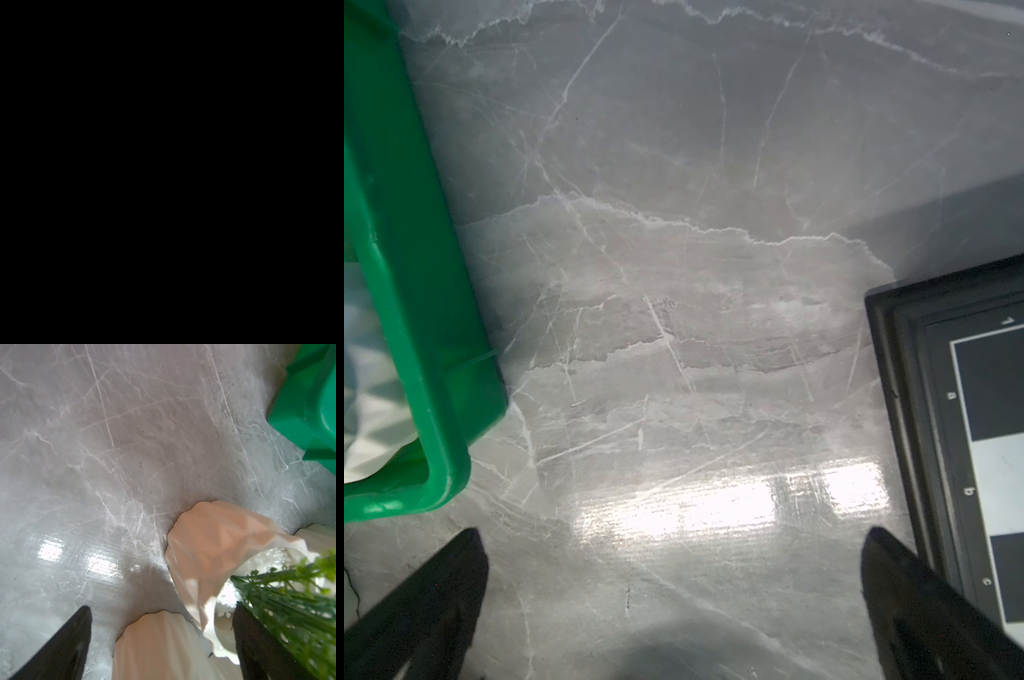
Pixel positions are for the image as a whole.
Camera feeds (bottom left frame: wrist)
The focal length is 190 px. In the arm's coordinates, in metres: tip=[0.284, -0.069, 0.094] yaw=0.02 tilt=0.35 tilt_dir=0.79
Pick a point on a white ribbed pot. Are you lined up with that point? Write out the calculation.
White ribbed pot: at (153, 649)
Spot straight below the gripper: (141, 547)
Error right in the picture ~ 0.003 m
Error up in the picture ~ -0.071 m
Picture right, in the arm's axes = (cos(yaw), sin(yaw)) = (cos(0.02), sin(0.02)) = (1.000, 0.020)
Picture up, in the arm's axes = (-sin(yaw), cos(yaw)) = (-0.020, 1.000)
Move = error right * picture right + error up * picture up = 0.003 * (1.000, 0.020) + (-0.071) * (-0.020, 1.000) = (0.004, -0.071) m
New position = tip + move = (0.284, -0.069) + (0.004, -0.071) = (0.288, -0.140) m
Distance to move = sqrt(0.004**2 + (-0.071)**2) = 0.071 m
Lined up (within 0.02 m)? 0.071 >= 0.02, so no
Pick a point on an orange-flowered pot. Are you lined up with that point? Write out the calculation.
Orange-flowered pot: at (208, 547)
Spot straight below the gripper: (141, 547)
Error right in the picture ~ 0.034 m
Error up in the picture ~ 0.021 m
Picture right, in the arm's axes = (cos(yaw), sin(yaw)) = (cos(0.02), sin(0.02)) = (1.000, 0.020)
Picture up, in the arm's axes = (-sin(yaw), cos(yaw)) = (-0.020, 1.000)
Move = error right * picture right + error up * picture up = 0.034 * (1.000, 0.020) + 0.021 * (-0.020, 1.000) = (0.034, 0.022) m
New position = tip + move = (0.284, -0.069) + (0.034, 0.022) = (0.318, -0.047) m
Distance to move = sqrt(0.034**2 + 0.022**2) = 0.040 m
Lined up (within 0.02 m)? 0.040 >= 0.02, so no
